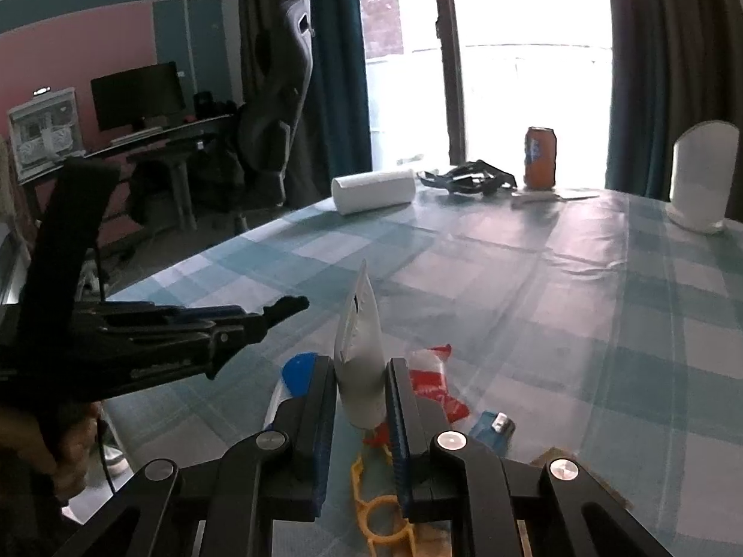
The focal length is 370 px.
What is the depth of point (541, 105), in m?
1.378
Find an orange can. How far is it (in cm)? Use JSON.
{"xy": [538, 139], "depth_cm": 56.3}
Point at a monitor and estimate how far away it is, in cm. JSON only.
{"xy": [129, 96], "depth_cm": 175.3}
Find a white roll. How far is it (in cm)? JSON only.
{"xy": [375, 188], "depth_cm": 53.7}
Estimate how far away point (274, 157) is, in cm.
114.9
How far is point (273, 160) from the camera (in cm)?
115.2
